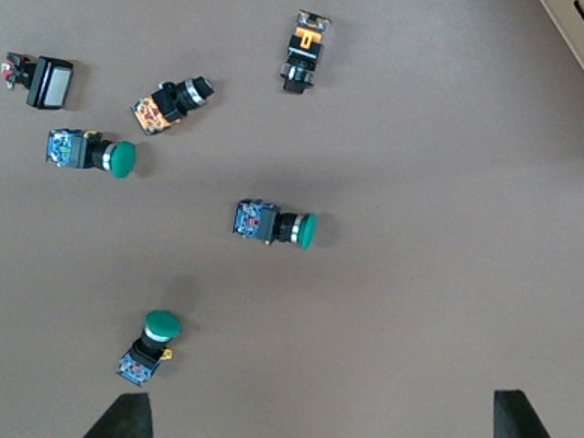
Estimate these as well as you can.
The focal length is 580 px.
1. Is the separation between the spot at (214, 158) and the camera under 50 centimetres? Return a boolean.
false
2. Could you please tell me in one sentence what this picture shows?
The picture shows several small electrical components, which look like push buttons and switches, scattered on a plain greyish surface and seen from above.
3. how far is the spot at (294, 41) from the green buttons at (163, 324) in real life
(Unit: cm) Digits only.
32.3
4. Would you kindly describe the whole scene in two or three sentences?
A plain greyish surface is seen from above, with six small electrical parts spread mostly over its left side and upper middle. Three of them have green round caps, while the others are mainly black, some with orange or light-coloured parts. Two dark gripper fingers show at the bottom edge, and part of a pale object is visible in the top right corner.
